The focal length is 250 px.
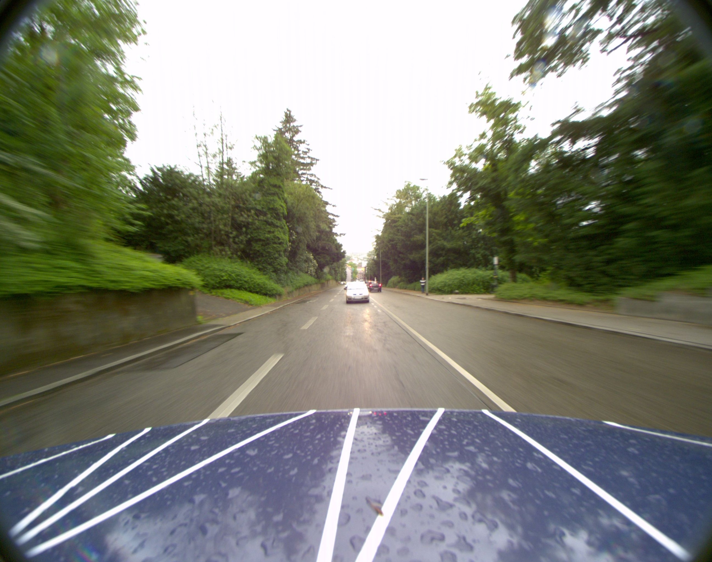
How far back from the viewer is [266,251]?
2086 cm

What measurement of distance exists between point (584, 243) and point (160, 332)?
1512 centimetres

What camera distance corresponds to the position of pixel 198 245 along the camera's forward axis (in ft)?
62.3

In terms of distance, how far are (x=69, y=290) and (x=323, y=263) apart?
125 ft

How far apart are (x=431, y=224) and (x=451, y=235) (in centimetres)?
240

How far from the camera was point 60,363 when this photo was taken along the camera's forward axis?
17.0 ft

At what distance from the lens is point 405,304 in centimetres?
1622

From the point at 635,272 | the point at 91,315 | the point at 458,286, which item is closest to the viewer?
the point at 91,315

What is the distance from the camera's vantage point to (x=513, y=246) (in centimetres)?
1551

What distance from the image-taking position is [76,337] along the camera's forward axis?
5.50 meters

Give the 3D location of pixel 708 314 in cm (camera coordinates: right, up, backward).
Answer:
(818, -72, -582)

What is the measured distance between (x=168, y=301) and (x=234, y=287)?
945 centimetres

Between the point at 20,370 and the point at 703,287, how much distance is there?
14601 mm

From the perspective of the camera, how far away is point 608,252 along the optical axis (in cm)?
851

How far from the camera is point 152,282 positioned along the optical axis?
24.4 feet

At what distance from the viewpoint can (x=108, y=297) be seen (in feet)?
20.8

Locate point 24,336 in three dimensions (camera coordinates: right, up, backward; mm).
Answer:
(-6204, -977, -4666)

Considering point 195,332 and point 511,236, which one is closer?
point 195,332

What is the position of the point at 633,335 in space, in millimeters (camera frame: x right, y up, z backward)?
(6467, -1210, -5849)

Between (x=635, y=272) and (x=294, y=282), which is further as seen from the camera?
(x=294, y=282)

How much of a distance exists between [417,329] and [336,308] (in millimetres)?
7897

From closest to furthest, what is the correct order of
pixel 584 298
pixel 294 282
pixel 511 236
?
pixel 584 298, pixel 511 236, pixel 294 282

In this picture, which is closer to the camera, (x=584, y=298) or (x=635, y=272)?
(x=635, y=272)
